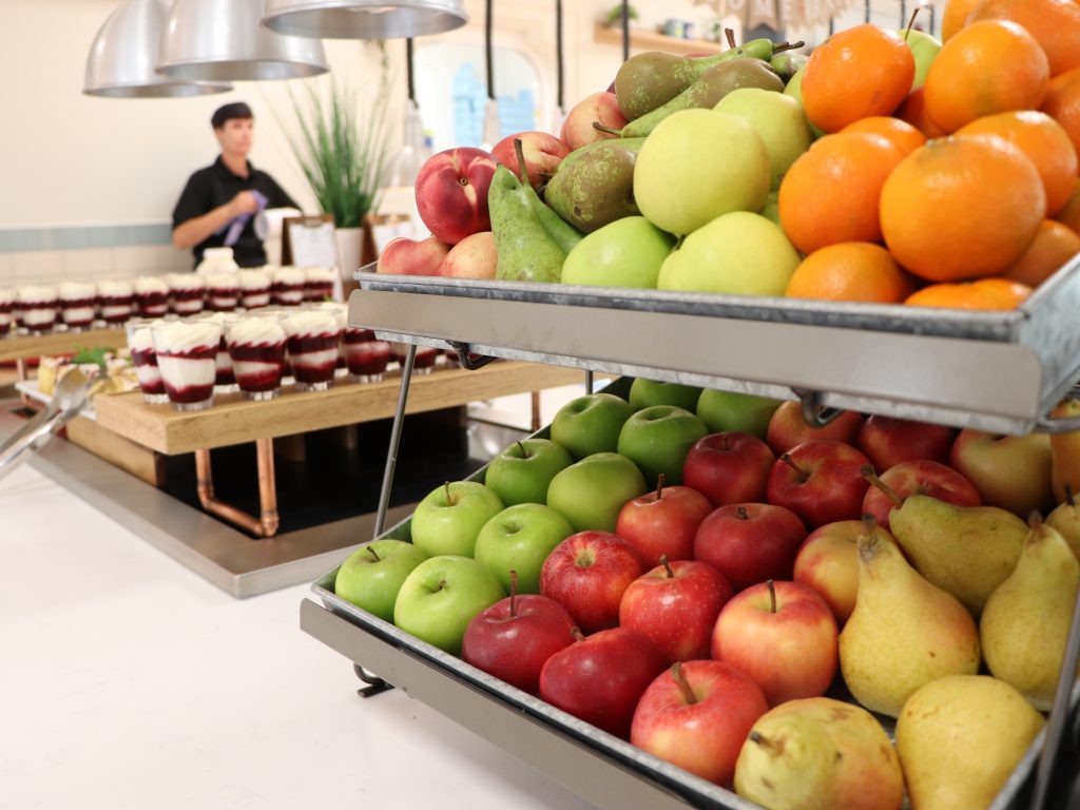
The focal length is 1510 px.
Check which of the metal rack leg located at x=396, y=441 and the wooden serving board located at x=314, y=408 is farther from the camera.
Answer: The wooden serving board
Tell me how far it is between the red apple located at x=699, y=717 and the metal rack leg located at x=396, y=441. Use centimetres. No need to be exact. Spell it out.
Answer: Thirty-eight centimetres
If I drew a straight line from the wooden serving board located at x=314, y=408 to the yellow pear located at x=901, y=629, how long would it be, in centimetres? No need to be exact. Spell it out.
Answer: Eighty-seven centimetres
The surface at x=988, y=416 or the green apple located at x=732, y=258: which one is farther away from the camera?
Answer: The green apple located at x=732, y=258
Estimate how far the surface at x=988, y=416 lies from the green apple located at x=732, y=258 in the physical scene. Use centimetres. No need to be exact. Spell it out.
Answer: Nineteen centimetres
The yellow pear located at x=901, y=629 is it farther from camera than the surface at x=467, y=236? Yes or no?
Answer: No
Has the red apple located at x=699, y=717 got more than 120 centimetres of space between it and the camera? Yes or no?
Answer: No
